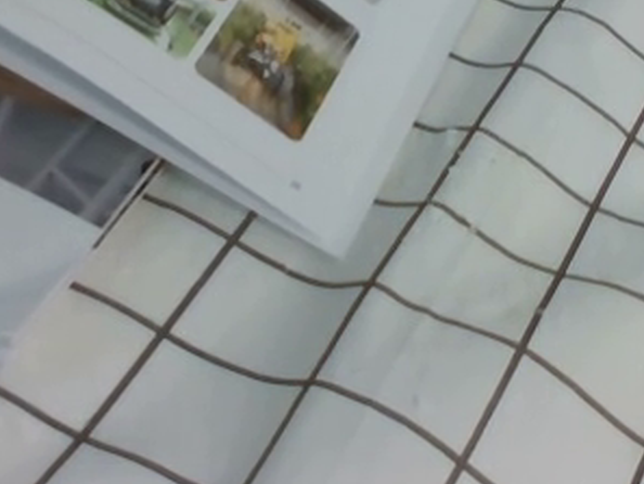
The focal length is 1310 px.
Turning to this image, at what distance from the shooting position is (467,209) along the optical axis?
40.3 centimetres

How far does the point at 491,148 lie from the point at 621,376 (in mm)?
87

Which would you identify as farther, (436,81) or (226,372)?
(436,81)

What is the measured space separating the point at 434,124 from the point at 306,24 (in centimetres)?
5.2

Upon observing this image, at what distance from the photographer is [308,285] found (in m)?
0.380

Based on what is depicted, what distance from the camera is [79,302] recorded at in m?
0.364

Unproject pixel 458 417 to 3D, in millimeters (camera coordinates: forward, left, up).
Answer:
(359, -37, -48)

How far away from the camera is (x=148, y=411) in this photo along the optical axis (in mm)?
347

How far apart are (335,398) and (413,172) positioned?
0.291 ft

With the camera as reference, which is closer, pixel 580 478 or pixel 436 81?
pixel 580 478

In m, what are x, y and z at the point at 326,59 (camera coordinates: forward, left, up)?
(0.421, -0.001, 0.059)

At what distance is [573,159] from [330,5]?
0.094 metres

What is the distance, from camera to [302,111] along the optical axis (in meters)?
0.407

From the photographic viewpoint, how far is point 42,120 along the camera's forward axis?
0.389 metres

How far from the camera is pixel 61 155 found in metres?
0.383

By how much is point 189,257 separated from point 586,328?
0.387 feet

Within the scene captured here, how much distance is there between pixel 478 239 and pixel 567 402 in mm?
58

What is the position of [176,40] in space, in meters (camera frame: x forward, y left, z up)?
(0.397, 0.044, 0.061)

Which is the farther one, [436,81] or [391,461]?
[436,81]

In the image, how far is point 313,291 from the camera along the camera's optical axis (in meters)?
0.378

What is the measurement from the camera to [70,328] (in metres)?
0.358
